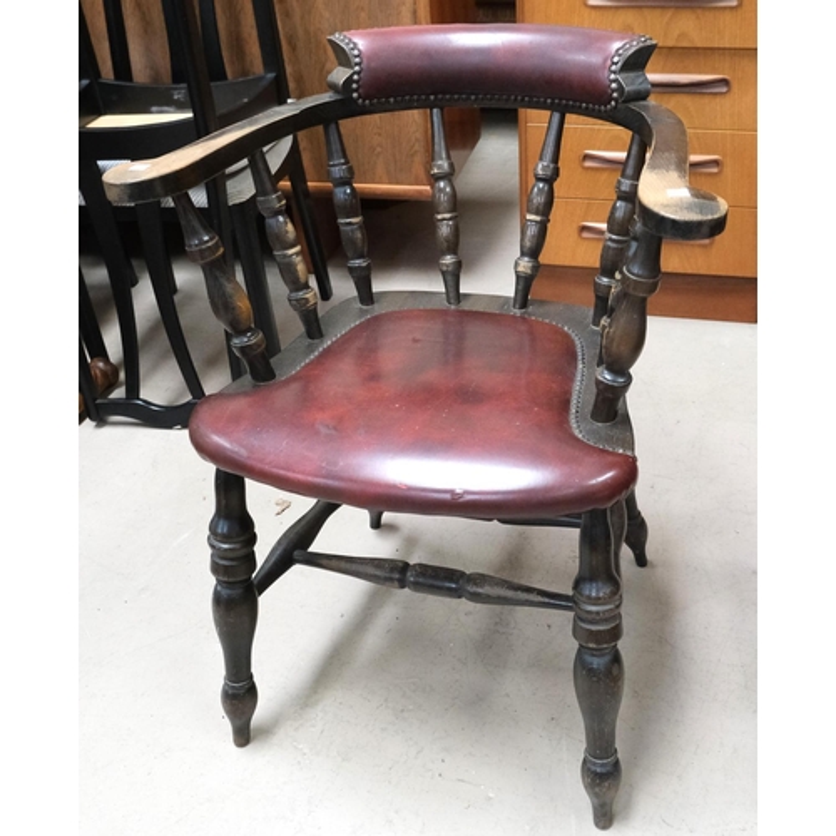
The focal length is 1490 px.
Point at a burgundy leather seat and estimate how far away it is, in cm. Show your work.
Location: (423, 422)
Edges: (193, 418), (634, 458)
Size in the image = sqrt((634 - 193)**2 + (458 - 418)**2) = 443 px
True size ~ 50.7 cm
Depth = focal length * true size / size in the image = 1490 * 50.7 / 443 = 170.5 cm
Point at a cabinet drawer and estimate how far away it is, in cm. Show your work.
Location: (611, 144)
Edges: (524, 158), (756, 166)
Size in the image = sqrt((756 - 524)**2 + (166 - 158)**2) = 232 px
True size ~ 42.7 cm
Depth = focal length * true size / size in the image = 1490 * 42.7 / 232 = 274.2 cm
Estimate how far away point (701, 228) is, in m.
1.463
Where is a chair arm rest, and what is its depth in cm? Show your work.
Location: (219, 151)
Edges: (109, 194), (350, 101)
Size in the image = sqrt((350 - 109)**2 + (194 - 101)**2) = 258 px
True size ~ 29.5 cm
Depth = focal length * true size / size in the image = 1490 * 29.5 / 258 = 170.4 cm
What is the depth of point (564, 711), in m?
1.977
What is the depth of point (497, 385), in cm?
176.5
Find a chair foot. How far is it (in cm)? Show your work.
Location: (599, 661)
Edges: (596, 514), (602, 828)
Size in the image = sqrt((602 - 596)**2 + (828 - 514)**2) = 314 px
True size ~ 35.9 cm
Depth = focal length * true size / size in the image = 1490 * 35.9 / 314 = 170.4 cm
